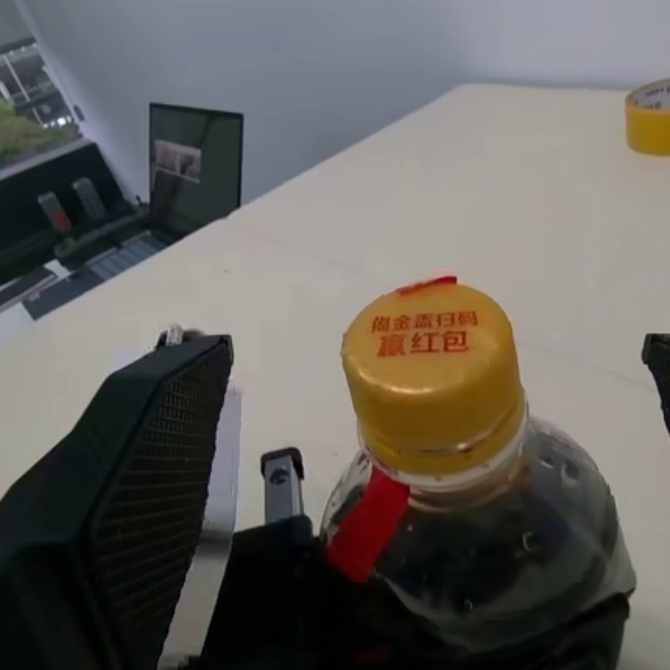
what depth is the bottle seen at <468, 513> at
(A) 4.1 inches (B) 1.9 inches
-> (A) 4.1 inches
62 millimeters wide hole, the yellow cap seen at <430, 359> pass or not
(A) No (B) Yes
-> (B) Yes
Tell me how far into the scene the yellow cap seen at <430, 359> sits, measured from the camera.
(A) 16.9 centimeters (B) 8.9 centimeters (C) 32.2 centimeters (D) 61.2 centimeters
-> (B) 8.9 centimeters
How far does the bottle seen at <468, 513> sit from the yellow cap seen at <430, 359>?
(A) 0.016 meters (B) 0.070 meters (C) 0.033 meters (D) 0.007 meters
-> (C) 0.033 meters
